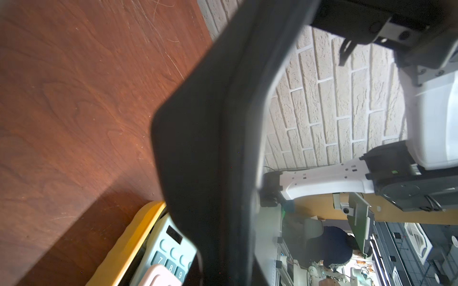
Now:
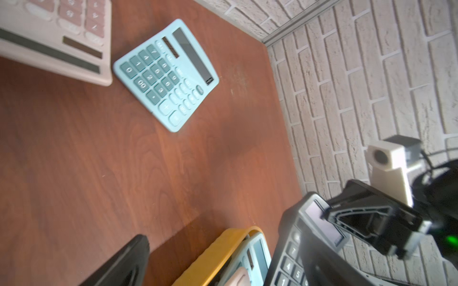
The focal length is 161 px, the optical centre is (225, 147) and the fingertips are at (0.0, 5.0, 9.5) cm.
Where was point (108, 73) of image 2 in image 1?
out of view
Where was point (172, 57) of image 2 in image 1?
out of view
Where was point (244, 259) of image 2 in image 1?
[162, 245]
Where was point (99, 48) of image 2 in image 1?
out of view
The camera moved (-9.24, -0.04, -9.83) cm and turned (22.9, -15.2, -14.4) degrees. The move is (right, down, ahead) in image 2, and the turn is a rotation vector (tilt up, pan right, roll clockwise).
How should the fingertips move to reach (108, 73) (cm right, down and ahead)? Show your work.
Match in image 1: out of view, so can't triangulate
Depth by eye ≈ 18.4 cm
Right of the camera ≈ -13.4 cm
Down from the camera ≈ -8.0 cm
Offset = (right, down, depth) − fingertips = (-13.4, -8.0, 18.4) − (0.0, 5.0, 9.5) = (-13.4, -13.0, 8.9) cm
Between the fingers? no
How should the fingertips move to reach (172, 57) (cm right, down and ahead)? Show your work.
Match in image 1: out of view, so can't triangulate
Depth by eye ≈ 26.5 cm
Right of the camera ≈ -8.8 cm
Down from the camera ≈ -14.0 cm
Offset = (right, down, depth) − fingertips = (-8.8, -14.0, 26.5) − (0.0, 5.0, 9.5) = (-8.8, -19.0, 17.0) cm
Between the fingers? no
